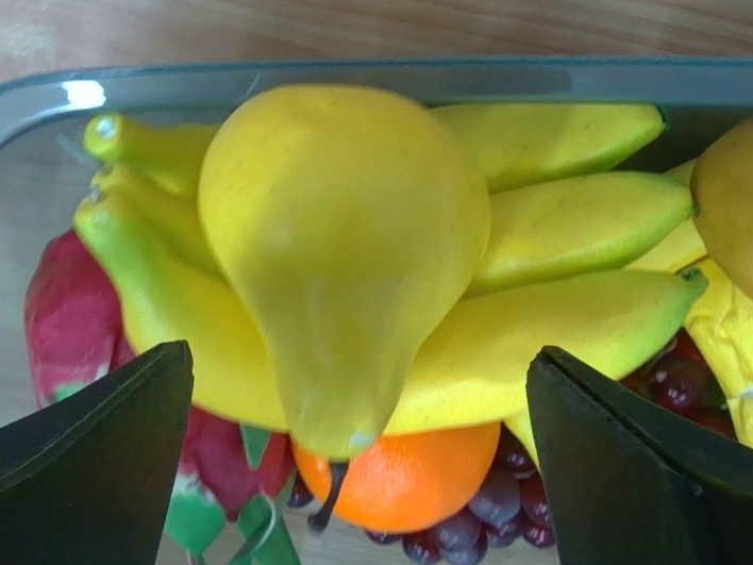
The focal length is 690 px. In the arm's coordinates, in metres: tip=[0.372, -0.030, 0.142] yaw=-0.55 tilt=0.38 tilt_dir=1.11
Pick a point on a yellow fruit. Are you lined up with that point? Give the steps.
Yellow fruit: pixel (340, 247)
Going straight down, the gripper lands at: (354, 351)
Offset right in the image ≈ -0.003 m
Offset up in the image ≈ 0.022 m
Image right, in the arm's axes = (cos(yaw), sin(yaw)) = (cos(-0.55), sin(-0.55)) = (0.853, -0.523)
Image up, in the arm's axes = (-sin(yaw), cos(yaw)) = (0.523, 0.853)
Move = offset right * image right + offset up * image up = -0.003 * (0.853, -0.523) + 0.022 * (0.523, 0.853) = (0.009, 0.020) m
New position = tip + move = (0.372, -0.030) + (0.009, 0.020) = (0.381, -0.010) m
Length of the move = sqrt(0.009^2 + 0.020^2) = 0.022 m
Lined up (within 0.02 m)? 0.022 >= 0.02, so no
